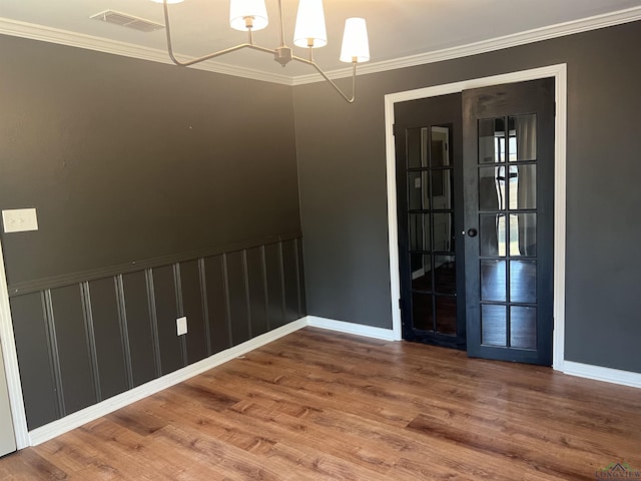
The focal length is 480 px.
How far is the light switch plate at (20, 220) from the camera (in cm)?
269.3
